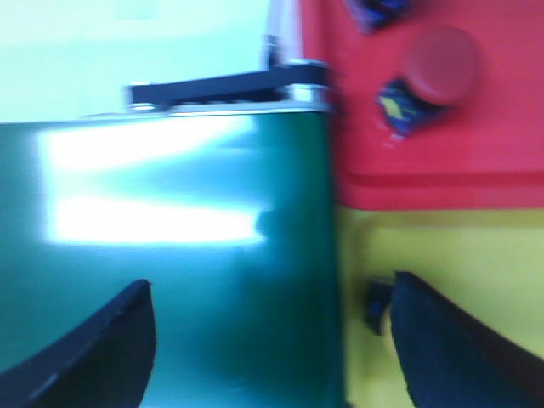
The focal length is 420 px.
**Question:** Could you say whether the red button at (429,76) or the yellow tray at (459,246) is closer to the end effector tips?
**Answer:** the red button

**Question:** Compute the lateral displacement of the red tray at (476,162) from the center of the fingertips.
**Answer:** 0.131 m to the right

**Question:** gripper pushed 0.35 m where it points... still short of the red tray at (476,162)? Reply YES or NO.
**Answer:** NO

